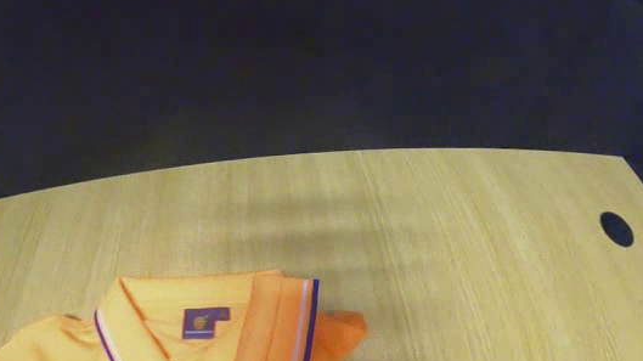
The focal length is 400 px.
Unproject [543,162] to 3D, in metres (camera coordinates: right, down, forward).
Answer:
(0.298, -0.047, 0.461)

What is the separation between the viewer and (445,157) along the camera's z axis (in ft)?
1.49

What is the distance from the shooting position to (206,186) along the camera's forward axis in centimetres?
40.9

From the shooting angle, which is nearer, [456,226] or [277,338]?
[277,338]

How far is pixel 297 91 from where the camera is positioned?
362 millimetres

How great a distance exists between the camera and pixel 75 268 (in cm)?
32.9

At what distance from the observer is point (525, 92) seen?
377 millimetres

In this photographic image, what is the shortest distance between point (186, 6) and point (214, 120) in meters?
0.14

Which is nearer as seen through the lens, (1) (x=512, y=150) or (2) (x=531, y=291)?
(2) (x=531, y=291)

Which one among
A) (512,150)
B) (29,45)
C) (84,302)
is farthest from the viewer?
(512,150)

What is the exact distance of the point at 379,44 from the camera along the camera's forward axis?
32.5cm

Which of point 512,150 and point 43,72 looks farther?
point 512,150

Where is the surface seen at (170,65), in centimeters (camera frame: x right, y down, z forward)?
(-12.3, -12.1, 31.2)

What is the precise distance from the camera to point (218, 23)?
28.8 cm

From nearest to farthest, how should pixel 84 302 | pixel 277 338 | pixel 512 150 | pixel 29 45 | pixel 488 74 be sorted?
pixel 277 338
pixel 29 45
pixel 84 302
pixel 488 74
pixel 512 150

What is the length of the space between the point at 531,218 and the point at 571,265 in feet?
0.24

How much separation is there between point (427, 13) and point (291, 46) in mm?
123

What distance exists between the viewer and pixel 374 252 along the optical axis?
1.145 feet

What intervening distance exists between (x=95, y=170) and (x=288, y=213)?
0.24 metres

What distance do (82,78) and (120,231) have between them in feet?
0.61

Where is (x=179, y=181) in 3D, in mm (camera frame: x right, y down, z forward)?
(-157, -2, 416)

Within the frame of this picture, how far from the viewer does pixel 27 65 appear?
267 millimetres

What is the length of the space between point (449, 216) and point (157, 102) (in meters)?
0.31
